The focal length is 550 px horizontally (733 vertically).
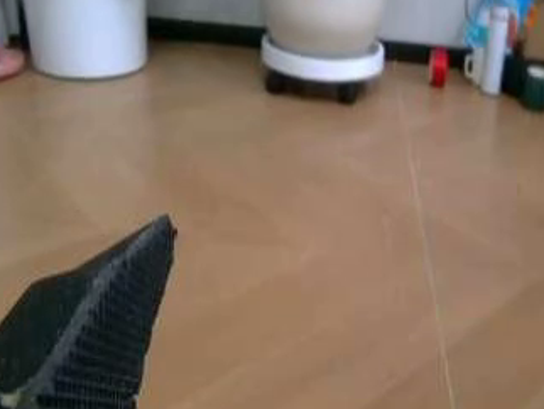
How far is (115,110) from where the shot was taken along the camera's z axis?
61.67 inches

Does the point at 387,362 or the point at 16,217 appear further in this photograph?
the point at 16,217

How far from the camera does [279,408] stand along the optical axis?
70.6 centimetres

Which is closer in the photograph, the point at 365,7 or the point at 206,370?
the point at 206,370

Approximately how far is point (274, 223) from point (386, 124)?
0.584 meters

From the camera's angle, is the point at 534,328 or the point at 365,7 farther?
the point at 365,7

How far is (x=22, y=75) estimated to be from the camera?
5.773ft

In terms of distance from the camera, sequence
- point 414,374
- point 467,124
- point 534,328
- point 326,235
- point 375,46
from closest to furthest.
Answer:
point 414,374 < point 534,328 < point 326,235 < point 467,124 < point 375,46

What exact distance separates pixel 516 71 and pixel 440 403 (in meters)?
1.282

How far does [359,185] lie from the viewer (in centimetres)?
121.8

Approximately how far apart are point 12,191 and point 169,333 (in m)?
0.527

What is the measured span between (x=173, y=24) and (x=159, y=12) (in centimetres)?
6.2

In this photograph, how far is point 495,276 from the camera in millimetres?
934

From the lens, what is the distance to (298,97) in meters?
1.684

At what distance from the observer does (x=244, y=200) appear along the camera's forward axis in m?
1.153

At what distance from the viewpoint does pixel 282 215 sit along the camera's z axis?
3.613 ft

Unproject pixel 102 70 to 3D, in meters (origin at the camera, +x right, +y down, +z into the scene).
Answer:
(-0.506, -0.304, 1.757)

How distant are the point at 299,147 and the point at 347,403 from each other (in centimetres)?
73.4

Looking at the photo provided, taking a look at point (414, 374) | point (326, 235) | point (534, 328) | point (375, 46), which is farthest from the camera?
point (375, 46)

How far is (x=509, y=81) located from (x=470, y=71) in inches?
5.85

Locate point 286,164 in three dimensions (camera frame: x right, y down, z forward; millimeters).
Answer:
(38, -69, 1302)

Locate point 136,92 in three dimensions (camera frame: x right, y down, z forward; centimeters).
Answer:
(-39.3, -24.7, 169.3)

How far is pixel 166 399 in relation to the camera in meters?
0.722
